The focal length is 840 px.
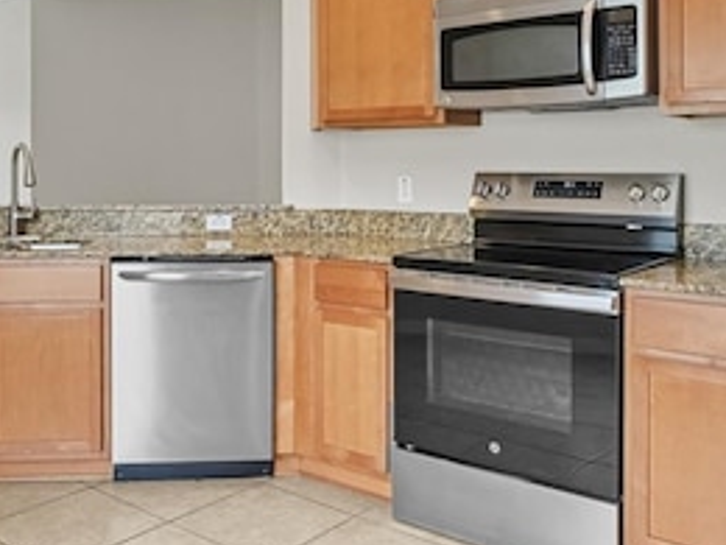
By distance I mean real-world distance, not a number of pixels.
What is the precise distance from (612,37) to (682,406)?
1.10 m

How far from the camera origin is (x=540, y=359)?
8.40 ft

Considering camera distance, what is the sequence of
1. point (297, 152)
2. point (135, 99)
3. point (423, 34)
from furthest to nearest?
point (135, 99) → point (297, 152) → point (423, 34)

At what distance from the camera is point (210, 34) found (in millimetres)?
7185

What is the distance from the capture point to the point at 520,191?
10.3 ft

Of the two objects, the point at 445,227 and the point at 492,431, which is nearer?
the point at 492,431

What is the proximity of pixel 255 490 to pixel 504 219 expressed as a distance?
135 centimetres

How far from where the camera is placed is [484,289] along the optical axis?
2.60 meters

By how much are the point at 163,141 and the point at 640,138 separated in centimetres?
517

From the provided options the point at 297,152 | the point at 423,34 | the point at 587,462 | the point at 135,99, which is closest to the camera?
the point at 587,462

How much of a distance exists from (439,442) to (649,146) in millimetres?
1220

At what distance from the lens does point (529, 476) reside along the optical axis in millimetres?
2610

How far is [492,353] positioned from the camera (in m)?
2.64

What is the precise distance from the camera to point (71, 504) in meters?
3.00

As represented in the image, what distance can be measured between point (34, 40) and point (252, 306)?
15.9 feet

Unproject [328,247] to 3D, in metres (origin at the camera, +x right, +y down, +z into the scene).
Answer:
(-0.14, -0.11, 3.22)

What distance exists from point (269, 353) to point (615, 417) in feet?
4.25

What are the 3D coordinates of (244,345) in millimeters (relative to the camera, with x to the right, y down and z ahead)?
(-450, 259, 3180)

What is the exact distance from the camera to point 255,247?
3290mm

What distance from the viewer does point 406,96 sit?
3134mm

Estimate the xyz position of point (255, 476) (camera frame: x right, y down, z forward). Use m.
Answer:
(-0.41, 0.75, 3.27)

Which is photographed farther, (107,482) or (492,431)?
(107,482)

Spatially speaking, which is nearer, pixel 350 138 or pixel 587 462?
pixel 587 462
